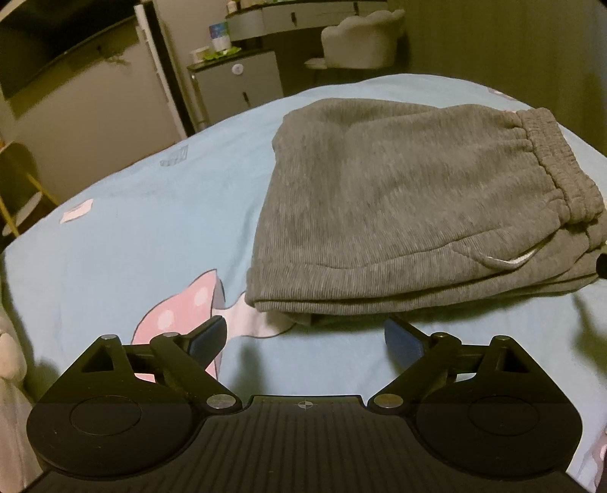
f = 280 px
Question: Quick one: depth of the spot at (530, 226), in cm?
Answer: 13.7

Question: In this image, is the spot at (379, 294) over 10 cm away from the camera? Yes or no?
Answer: yes

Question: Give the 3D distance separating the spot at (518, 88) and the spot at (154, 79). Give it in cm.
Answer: 179.4

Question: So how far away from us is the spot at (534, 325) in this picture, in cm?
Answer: 14.1

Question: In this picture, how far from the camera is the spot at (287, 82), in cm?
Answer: 127.0

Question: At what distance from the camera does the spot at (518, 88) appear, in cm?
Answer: 78.0

